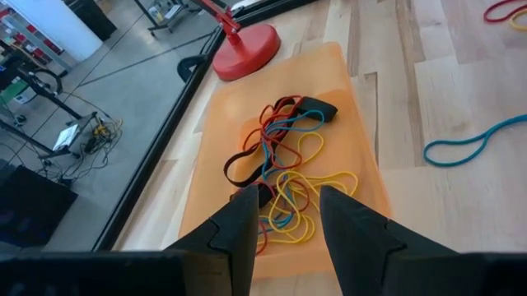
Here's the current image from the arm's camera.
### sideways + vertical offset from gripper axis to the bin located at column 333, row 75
right by 9 cm; up by 3 cm

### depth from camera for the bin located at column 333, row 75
39 cm

